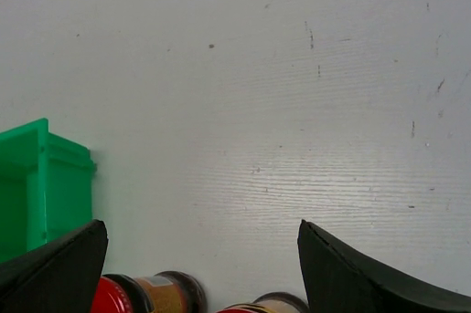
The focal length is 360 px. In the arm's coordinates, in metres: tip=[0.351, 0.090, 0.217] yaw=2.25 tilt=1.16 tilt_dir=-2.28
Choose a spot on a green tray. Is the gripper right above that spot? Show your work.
Green tray: at (4, 194)
Going straight down, the gripper lands at: (292, 255)
Gap right in the picture ≈ -0.335 m
Gap up in the picture ≈ 0.072 m
Picture right, in the arm's axes = (cos(yaw), sin(yaw)) = (cos(2.25), sin(2.25)) = (-0.628, 0.778)
Picture up, in the arm's axes = (-sin(yaw), cos(yaw)) = (-0.778, -0.628)
Move = gap right * picture right + gap up * picture up = -0.335 * (-0.628, 0.778) + 0.072 * (-0.778, -0.628) = (0.154, -0.306) m
Target = tip + move = (0.351, 0.090) + (0.154, -0.306) = (0.505, -0.216) m
Length of the move = sqrt(0.154^2 + (-0.306)^2) = 0.343 m
Lined up (within 0.02 m)? 0.343 >= 0.02, so no
